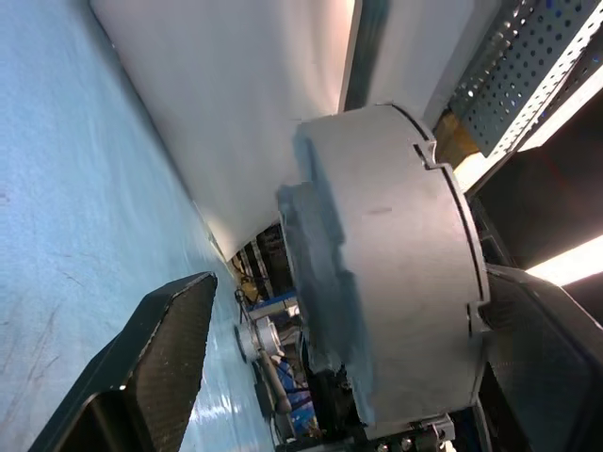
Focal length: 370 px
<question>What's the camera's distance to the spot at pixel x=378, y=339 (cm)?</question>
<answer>8.0 cm</answer>
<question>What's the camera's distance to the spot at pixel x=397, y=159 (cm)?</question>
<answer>8.8 cm</answer>
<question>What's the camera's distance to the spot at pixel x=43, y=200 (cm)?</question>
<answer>18.9 cm</answer>
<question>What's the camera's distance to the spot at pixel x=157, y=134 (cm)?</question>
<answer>56.0 cm</answer>
